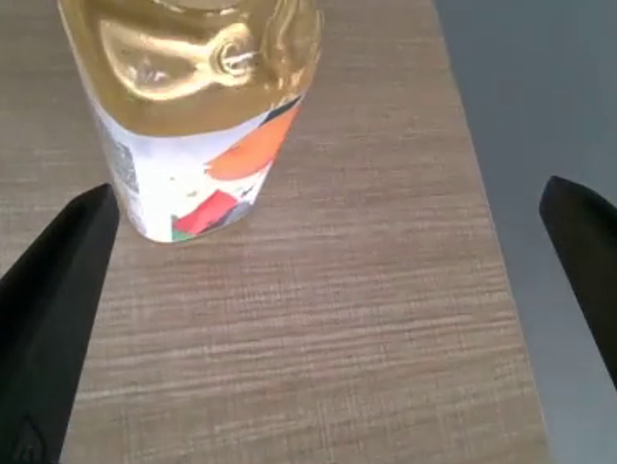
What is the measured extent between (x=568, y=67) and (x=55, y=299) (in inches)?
61.75

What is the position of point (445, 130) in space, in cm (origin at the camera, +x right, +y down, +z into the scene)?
(8.1, -6.0, 32.1)

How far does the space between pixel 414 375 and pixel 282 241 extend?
0.093 m

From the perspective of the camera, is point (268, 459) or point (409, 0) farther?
point (409, 0)

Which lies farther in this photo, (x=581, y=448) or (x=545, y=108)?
(x=545, y=108)

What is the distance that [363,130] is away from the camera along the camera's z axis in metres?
0.308

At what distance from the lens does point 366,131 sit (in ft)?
1.011

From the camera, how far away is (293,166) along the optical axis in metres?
0.290

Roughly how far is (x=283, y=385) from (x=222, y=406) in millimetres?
30

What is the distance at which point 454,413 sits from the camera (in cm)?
26.8

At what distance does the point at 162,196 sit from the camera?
6.84 inches

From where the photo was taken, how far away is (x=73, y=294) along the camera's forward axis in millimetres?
93

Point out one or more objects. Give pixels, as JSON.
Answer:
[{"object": "bottle", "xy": [191, 80]}]

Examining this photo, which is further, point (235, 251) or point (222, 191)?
point (235, 251)

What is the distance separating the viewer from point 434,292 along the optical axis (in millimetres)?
285

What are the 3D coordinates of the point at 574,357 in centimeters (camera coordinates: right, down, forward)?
(53.8, 25.3, 111.3)

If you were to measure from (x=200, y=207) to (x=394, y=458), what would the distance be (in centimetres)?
15.2

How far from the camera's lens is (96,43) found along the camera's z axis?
0.111m
